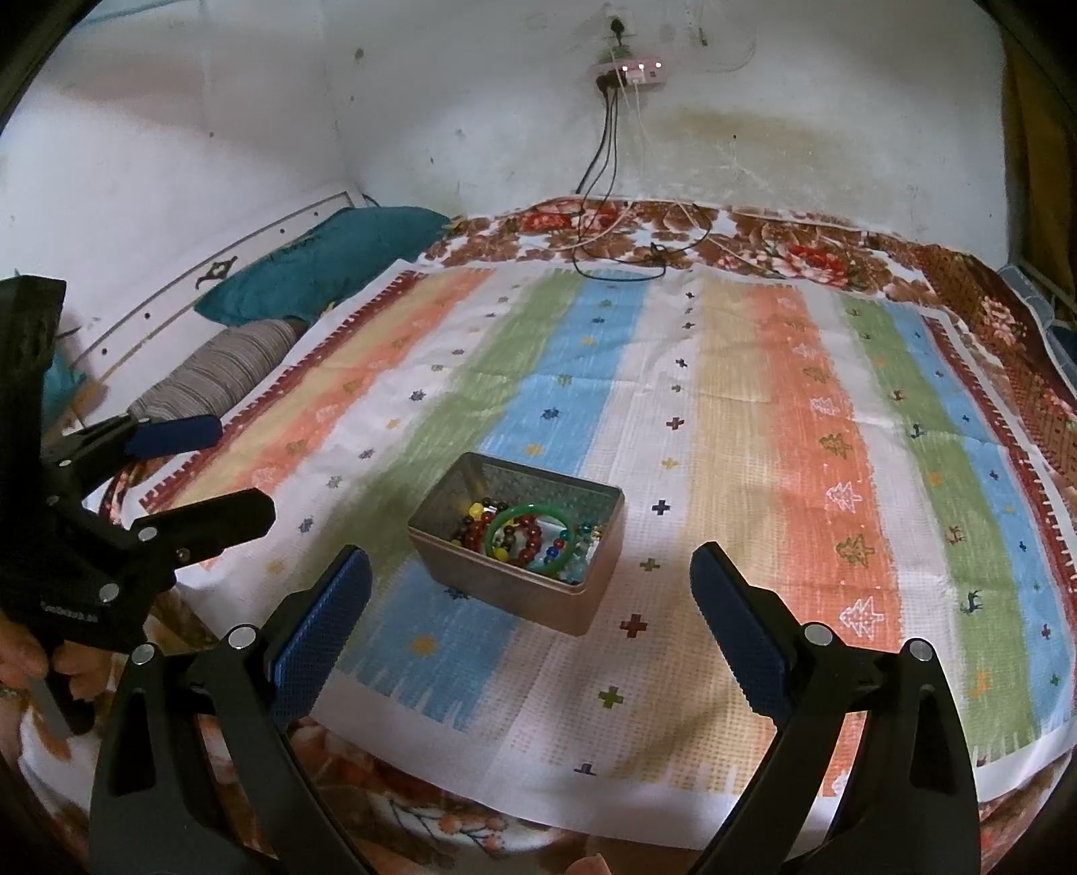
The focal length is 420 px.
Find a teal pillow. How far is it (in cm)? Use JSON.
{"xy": [338, 256], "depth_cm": 85.0}
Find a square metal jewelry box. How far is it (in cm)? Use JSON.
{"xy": [551, 603], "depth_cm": 25.5}
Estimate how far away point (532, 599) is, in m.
0.264
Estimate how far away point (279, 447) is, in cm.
49.1
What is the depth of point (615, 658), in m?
0.252
